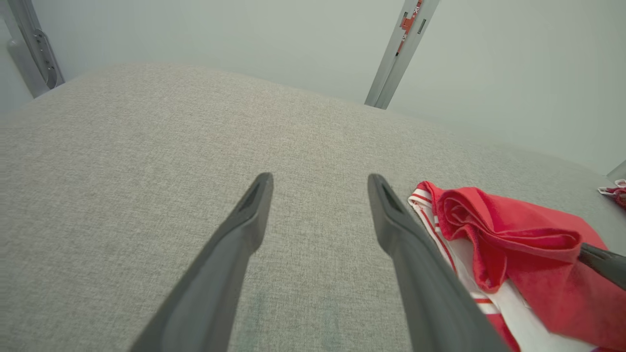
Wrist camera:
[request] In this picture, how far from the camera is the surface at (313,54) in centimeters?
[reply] 66.1 cm
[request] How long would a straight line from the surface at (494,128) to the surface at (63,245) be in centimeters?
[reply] 100.3 cm
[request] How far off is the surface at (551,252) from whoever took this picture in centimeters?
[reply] 16.2 cm
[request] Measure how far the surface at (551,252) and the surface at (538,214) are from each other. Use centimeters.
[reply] 6.0 cm
